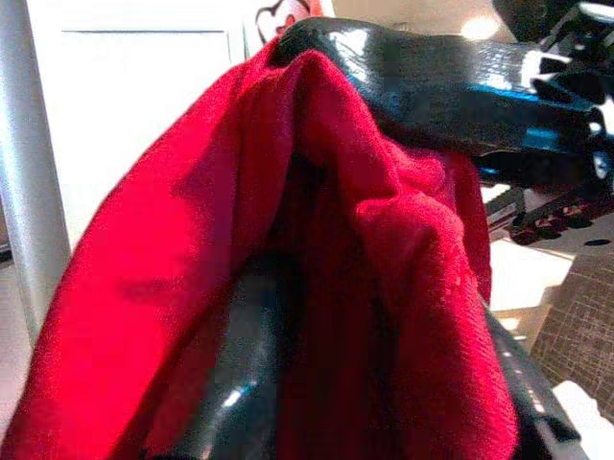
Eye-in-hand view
1. What's the z-distance of the point at (564, 115) from the camera in centimeters?
7.9 centimeters
2. Please compute the straight-line distance between the point at (562, 204) and the point at (348, 66). (in centimeters)
6.1 centimeters
3. need distance the point at (564, 115) to the point at (337, 188)
(in centimeters)
4.9 centimeters
4. 3 centimeters: is the point at (368, 425) farther than that from the camera?
yes
5. Compute the depth of the point at (397, 37) in camera coordinates. (in centimeters)
7.7 centimeters
